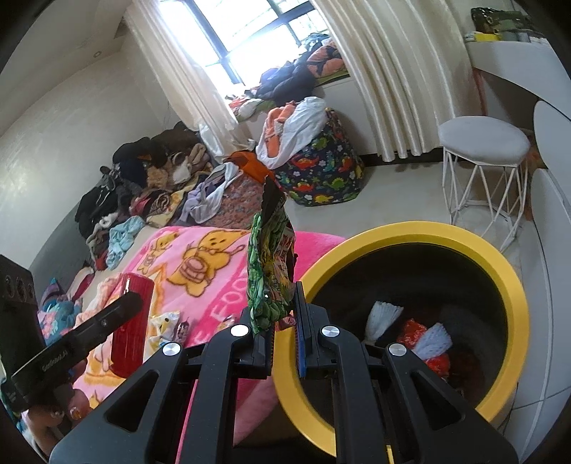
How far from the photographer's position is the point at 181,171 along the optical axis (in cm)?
162.6

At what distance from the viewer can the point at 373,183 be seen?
1.262 metres

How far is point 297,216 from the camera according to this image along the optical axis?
1.391 metres

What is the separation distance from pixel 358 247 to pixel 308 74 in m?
1.321

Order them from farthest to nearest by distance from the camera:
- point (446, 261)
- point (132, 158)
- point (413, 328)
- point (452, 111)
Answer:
point (132, 158) → point (452, 111) → point (413, 328) → point (446, 261)

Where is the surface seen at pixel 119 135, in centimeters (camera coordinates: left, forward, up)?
(191.5, 181.1, 114.3)

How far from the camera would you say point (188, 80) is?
1.333 metres

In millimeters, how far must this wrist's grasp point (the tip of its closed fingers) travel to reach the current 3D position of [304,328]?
48

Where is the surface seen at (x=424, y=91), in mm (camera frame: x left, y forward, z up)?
(-730, 780, 743)

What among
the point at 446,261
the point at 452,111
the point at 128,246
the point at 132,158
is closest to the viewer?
the point at 446,261

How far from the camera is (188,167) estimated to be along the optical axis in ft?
5.432

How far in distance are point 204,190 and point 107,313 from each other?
142.0 cm

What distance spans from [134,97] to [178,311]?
291.0 cm

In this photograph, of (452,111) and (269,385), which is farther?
(452,111)

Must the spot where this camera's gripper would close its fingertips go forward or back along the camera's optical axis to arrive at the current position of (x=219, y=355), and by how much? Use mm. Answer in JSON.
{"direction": "back", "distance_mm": 65}

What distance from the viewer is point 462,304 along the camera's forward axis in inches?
8.51

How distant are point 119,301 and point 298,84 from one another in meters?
1.443

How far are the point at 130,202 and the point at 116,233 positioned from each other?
13.83 inches

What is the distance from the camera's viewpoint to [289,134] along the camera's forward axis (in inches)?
40.58

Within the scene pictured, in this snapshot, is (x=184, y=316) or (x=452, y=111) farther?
(x=452, y=111)

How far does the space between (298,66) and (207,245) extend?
128.3cm

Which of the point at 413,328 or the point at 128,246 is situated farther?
the point at 128,246

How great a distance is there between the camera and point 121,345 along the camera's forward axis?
121 mm

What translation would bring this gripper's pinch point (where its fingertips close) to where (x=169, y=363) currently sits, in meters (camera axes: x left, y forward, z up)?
(0.040, -0.072, -0.008)

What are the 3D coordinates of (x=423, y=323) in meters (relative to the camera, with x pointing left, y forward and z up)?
(-0.255, 0.317, -0.163)

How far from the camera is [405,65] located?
2.376ft

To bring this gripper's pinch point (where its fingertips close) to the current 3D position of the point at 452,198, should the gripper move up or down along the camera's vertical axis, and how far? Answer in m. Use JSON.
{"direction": "up", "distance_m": 0.195}
